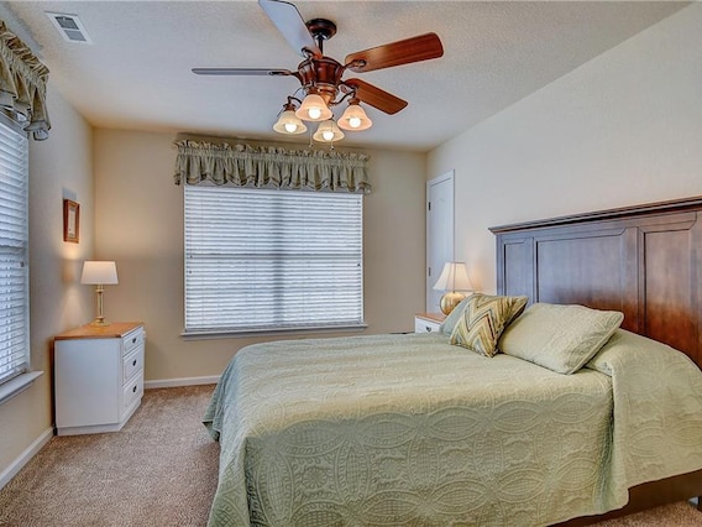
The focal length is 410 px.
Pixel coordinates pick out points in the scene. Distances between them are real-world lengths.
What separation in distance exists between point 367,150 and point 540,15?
8.71 ft

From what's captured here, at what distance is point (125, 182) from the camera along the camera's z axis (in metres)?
3.95

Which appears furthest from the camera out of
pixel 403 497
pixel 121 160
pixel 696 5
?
pixel 121 160

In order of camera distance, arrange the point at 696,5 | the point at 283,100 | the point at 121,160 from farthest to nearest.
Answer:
the point at 121,160 > the point at 283,100 > the point at 696,5

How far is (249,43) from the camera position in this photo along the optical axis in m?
2.37

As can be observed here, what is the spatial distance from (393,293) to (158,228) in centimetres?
261

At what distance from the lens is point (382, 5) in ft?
6.64

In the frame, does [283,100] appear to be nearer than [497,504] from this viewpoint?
No

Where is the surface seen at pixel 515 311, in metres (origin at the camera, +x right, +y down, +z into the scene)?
(1.00, 0.29, 2.45)

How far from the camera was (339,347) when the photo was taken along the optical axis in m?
2.55

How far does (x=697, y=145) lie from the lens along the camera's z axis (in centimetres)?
203

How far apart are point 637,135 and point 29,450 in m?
4.14

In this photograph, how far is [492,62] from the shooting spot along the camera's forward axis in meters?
2.60

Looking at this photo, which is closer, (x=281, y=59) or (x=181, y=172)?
(x=281, y=59)

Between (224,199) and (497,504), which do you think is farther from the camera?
(224,199)

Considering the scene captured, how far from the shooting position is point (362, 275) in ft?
15.3

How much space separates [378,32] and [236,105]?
1.52 m

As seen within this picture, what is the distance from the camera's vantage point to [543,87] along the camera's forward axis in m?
2.97

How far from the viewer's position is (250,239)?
4.30 meters

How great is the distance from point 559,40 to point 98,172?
3944 millimetres

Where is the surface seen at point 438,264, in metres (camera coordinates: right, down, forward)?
(0.99, 0.01, 4.60)

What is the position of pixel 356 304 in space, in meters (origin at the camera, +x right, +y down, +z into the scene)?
(0.07, 0.48, 4.65)

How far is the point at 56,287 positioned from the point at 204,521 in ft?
6.89
